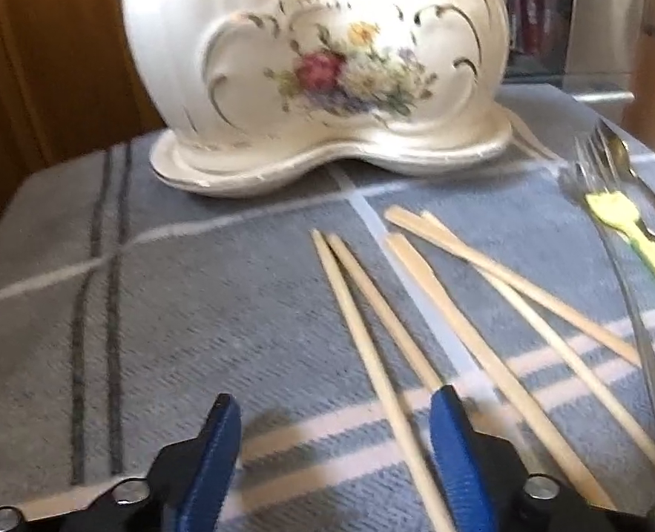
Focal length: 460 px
Input: Work out whether the grey striped cloth at [189, 319] or the spot at pixel [608, 459] is the more distant one.
Output: The grey striped cloth at [189, 319].
Input: Work out whether the spot at pixel [377, 250] or the spot at pixel [205, 73] is the more distant one.
Output: The spot at pixel [377, 250].
Input: Work out whether the spot at pixel [542, 80] or the spot at pixel [527, 141] is the more distant one.
Output: The spot at pixel [542, 80].
Input: Find the distance between the spot at pixel [608, 459] and the grey striped cloth at [189, 319]. Roughly is fine.
Output: About 6 inches.
